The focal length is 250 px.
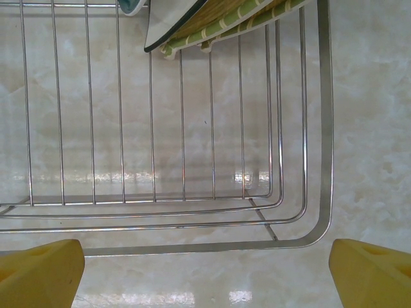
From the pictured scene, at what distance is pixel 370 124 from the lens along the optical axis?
11.30 inches

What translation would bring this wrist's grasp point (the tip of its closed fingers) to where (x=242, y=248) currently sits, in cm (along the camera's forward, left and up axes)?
(8.0, -2.5, -2.8)

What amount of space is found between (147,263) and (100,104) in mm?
182

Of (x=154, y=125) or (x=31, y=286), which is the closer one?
(x=31, y=286)

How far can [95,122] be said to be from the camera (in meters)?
0.271

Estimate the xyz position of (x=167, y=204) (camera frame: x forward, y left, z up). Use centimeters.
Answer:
(27.7, 4.1, -5.3)

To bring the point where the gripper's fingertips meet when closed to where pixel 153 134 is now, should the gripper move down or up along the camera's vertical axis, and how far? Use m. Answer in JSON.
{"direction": "up", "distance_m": 0.059}

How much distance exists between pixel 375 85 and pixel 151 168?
0.272 meters

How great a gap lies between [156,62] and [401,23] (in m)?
0.282

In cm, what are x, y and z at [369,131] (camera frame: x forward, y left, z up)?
(28.7, -18.8, 2.9)

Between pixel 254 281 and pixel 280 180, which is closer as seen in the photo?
pixel 280 180

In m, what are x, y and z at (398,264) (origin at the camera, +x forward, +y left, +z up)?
(0.071, -0.055, -0.031)

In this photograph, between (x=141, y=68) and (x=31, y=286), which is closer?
(x=31, y=286)

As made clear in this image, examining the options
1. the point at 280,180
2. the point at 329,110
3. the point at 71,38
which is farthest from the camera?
the point at 71,38

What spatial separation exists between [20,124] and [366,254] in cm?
31.9

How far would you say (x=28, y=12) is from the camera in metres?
0.265

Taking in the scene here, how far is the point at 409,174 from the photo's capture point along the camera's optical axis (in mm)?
291

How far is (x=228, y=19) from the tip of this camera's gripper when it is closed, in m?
0.158

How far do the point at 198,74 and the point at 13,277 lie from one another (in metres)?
0.247

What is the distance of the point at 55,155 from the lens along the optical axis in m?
0.270

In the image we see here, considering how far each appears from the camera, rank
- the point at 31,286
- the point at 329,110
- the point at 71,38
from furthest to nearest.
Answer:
the point at 71,38, the point at 329,110, the point at 31,286

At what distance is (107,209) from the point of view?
0.274m

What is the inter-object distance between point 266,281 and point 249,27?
26.1 centimetres

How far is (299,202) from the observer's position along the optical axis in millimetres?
285

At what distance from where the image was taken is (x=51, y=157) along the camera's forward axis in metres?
0.269

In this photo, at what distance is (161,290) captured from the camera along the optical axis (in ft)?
0.913

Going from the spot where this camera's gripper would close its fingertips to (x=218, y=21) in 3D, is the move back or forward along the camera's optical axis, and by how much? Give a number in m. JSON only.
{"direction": "forward", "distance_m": 0.093}
